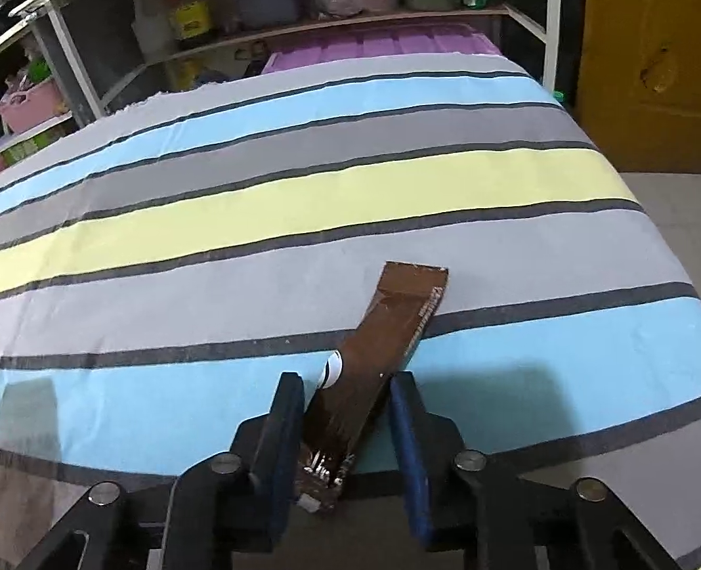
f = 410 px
distance camera the surface at 31,486
11.1 centimetres
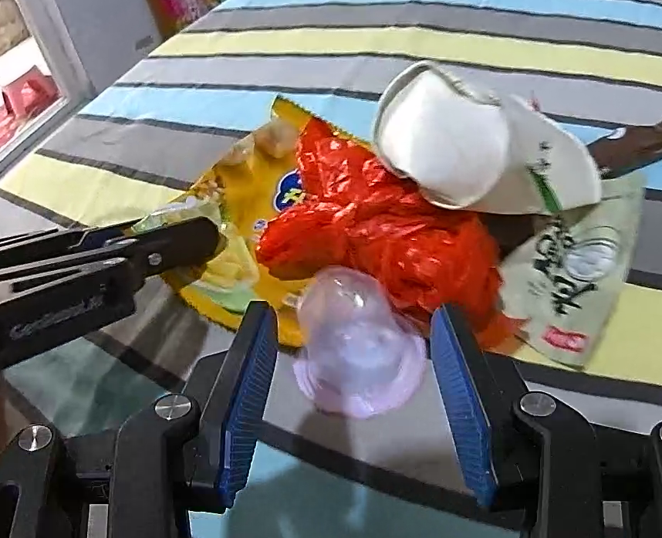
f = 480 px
distance camera the surface at 89,94
128.2 centimetres
